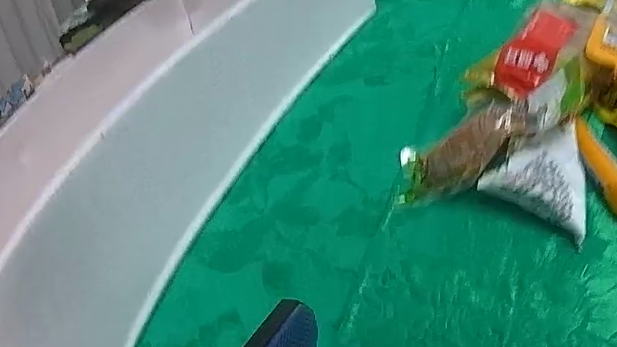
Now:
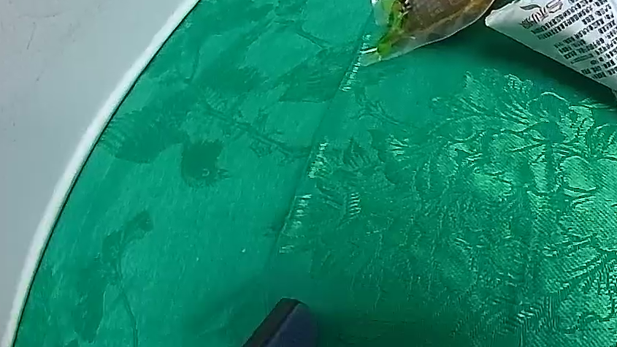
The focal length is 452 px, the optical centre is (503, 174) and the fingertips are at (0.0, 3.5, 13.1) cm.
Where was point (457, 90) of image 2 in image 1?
[461, 232]
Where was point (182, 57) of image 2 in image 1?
[254, 191]
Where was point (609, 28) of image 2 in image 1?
[560, 188]
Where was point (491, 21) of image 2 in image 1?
[481, 185]
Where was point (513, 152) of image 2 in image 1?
[497, 277]
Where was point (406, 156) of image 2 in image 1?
[424, 280]
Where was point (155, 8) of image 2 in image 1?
[229, 147]
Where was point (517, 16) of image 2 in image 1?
[497, 182]
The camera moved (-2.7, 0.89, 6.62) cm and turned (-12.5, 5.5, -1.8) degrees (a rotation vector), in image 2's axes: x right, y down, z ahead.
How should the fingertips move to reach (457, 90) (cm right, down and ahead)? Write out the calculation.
Match in image 1: (461, 232)
Lens distortion: small
With the camera's turn undone = (461, 232) rotated by (12.5, -5.5, 1.8) degrees = (417, 131)
Disparity in y = 131 - 90 = 41 px
Pixels from centre = 131 - 174 = -43 px
Depth = (focal length × move down - pixels from centre × move ahead) / disparity = (452 × 0.89 - (-43) × 6.62) / 41 = (402.28 - (-284.66)) / 41 = 686.94 / 41 = 16.8 cm
Right of the camera = (x - centre x) × depth / focal length = (457 - 503) × 16.8 / 452 = -1.7 cm
Down from the camera = (y - centre y) × depth / focal length = (90 - 174) × 16.8 / 452 = -3.1 cm
From the fingertips = (right, down, depth) - fingertips = (-1.7, -3.1, 16.8) - (0.0, 3.5, 13.1) = (-1.7, -6.6, 3.7) cm
Would the fingertips close on that exact spot? no
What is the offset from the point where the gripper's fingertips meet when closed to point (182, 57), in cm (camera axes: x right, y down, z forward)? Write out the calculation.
Match in image 1: (254, 191)
Lens distortion: too large to triangulate
Depth by eye ≈ 18.4 cm
Right of the camera ≈ -16.5 cm
Down from the camera ≈ -6.1 cm
From the fingertips = (right, down, depth) - fingertips = (-16.5, -6.1, 18.4) - (0.0, 3.5, 13.1) = (-16.5, -9.6, 5.3) cm
Would the fingertips close on that exact spot? no
